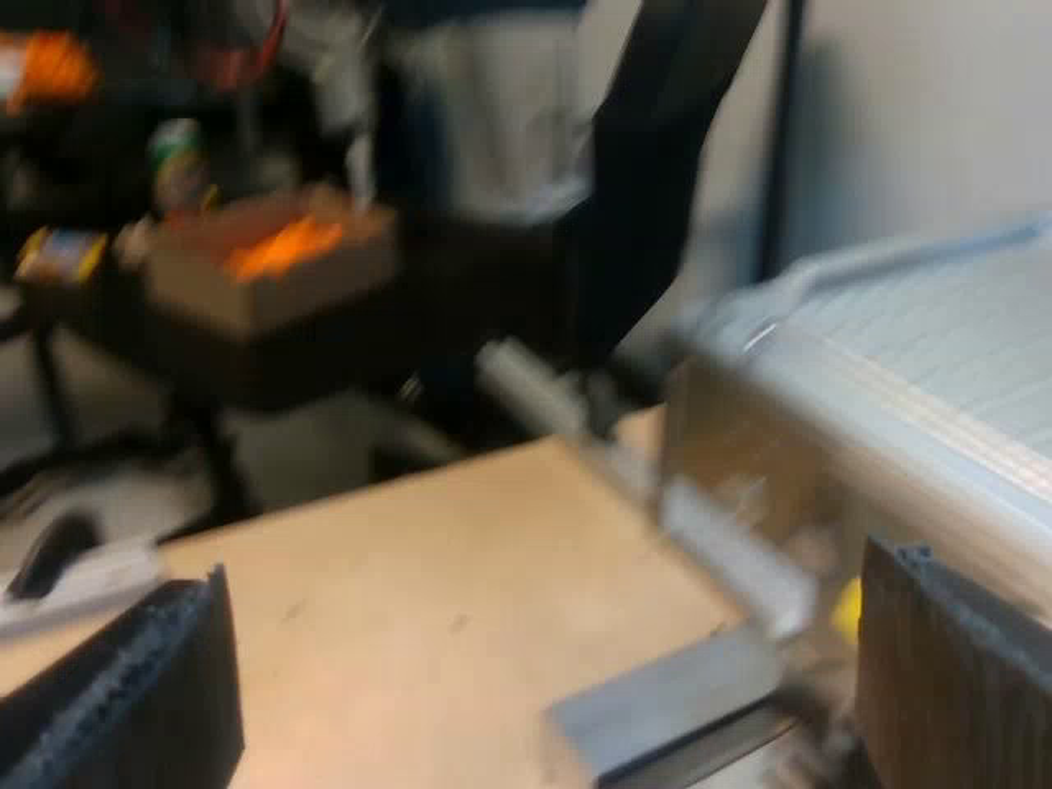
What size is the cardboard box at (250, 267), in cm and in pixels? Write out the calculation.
Real size: about 32.2 cm
Endpoints: (157, 302), (393, 215)
Apparent size = sqrt((393 - 157)^2 + (302 - 215)^2) = 252 px
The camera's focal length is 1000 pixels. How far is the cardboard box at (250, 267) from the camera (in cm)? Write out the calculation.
Distance from the camera = focal length * real size / apparent size = 1000 * 32.2 / 252 = 127.8 cm
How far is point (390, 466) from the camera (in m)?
2.048
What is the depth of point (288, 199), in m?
1.348
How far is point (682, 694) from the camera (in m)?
0.543
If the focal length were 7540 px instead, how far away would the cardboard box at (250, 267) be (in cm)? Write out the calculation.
Distance from the camera = focal length * real size / apparent size = 7540 * 32.2 / 252 = 963.4 cm
